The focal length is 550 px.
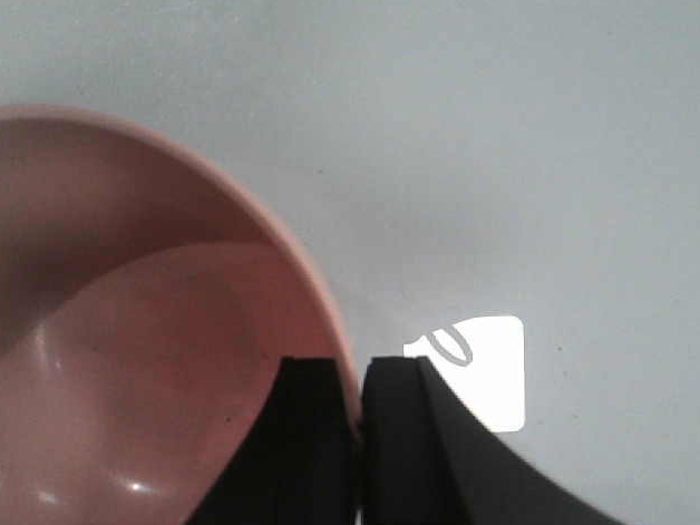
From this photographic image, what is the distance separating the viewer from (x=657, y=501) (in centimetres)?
20.6

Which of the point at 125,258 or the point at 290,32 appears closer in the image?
the point at 125,258

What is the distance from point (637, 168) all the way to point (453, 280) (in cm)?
7.5

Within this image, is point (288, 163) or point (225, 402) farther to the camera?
point (288, 163)

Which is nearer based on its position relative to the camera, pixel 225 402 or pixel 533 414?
pixel 225 402

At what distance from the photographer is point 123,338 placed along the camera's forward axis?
0.563ft

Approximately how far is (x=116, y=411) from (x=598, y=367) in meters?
0.165

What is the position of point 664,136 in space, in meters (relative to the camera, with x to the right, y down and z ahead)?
(0.110, -0.044, 0.194)

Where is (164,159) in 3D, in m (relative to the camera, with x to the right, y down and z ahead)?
(-0.063, -0.035, 0.186)

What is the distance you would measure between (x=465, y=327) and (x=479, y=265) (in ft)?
0.075

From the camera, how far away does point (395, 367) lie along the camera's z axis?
107mm

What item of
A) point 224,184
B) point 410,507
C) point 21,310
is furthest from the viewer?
point 224,184

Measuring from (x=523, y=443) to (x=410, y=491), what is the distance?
5.66 inches

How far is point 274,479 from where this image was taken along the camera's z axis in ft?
0.249

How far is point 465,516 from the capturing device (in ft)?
0.219

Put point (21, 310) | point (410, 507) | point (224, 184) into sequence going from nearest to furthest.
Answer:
point (410, 507) < point (21, 310) < point (224, 184)

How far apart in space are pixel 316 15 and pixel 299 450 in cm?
15.8

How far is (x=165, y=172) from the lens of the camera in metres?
0.148

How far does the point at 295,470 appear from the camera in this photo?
7.8 centimetres

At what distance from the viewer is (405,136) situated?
0.195 metres

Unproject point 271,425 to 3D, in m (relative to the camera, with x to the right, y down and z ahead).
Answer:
(-0.012, 0.026, 0.088)

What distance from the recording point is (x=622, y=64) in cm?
19.2

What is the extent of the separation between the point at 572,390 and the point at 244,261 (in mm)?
127
